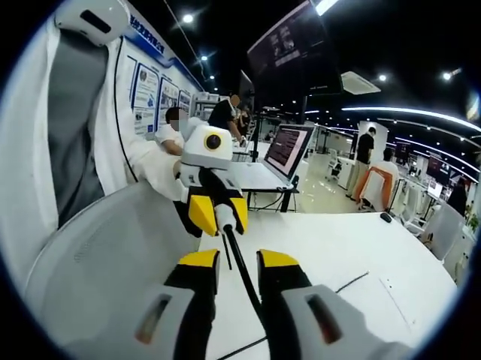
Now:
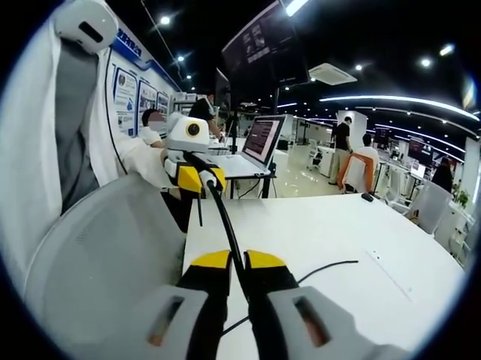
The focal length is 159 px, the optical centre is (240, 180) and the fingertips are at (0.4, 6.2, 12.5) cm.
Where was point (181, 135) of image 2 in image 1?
[198, 147]
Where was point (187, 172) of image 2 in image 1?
[199, 206]
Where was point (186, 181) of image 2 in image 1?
[197, 216]
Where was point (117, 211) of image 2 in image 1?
[124, 222]
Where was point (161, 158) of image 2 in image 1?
[173, 171]
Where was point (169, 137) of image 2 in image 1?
[184, 148]
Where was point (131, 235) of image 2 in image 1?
[138, 248]
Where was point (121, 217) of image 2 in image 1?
[127, 229]
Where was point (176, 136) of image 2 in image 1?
[192, 149]
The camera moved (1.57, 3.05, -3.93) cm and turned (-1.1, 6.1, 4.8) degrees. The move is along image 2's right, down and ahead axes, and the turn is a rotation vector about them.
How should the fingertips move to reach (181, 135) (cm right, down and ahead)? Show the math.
Match in image 1: (198, 147)
Lens distortion: too large to triangulate
Depth by eye ≈ 25.4 cm
Right of the camera ≈ -10.2 cm
Down from the camera ≈ -7.9 cm
Offset = (right, down, depth) - fingertips = (-10.2, -7.9, 25.4) - (0.4, 6.2, 12.5) = (-10.6, -14.1, 12.9) cm
Is that point where the fingertips would close? no
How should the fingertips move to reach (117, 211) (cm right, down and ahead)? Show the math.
Match in image 1: (124, 222)
Lens distortion: too large to triangulate
Depth by eye ≈ 23.7 cm
Right of the camera ≈ -24.0 cm
Down from the camera ≈ 5.9 cm
Offset = (right, down, depth) - fingertips = (-24.0, 5.9, 23.7) - (0.4, 6.2, 12.5) = (-24.4, -0.3, 11.2) cm
Is that point where the fingertips would close? no
